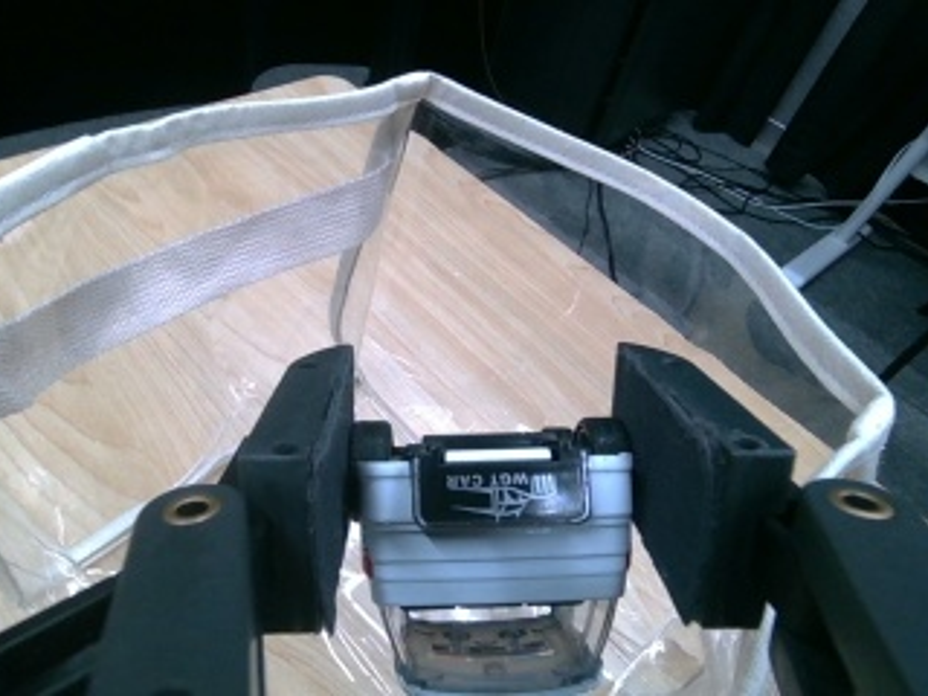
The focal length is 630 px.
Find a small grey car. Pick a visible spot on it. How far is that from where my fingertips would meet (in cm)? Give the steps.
Where the fingertips would meet: at (481, 384), depth ~ 11.2 cm
Small grey car: at (494, 535), depth ~ 8.9 cm
Forward = object depth - fingertip depth = 8.9 - 11.2 = -2.3 cm
Right of the fingertips ~ 0.0 cm
Down from the fingertips ~ 2.0 cm
Straight-line distance = sqrt(forward**2 + right**2 + down**2) = sqrt((-2.3)**2 + 0.0**2 + 2.0**2) = 3.0 cm
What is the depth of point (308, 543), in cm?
7.2
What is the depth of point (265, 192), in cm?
47.3
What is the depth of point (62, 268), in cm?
39.9
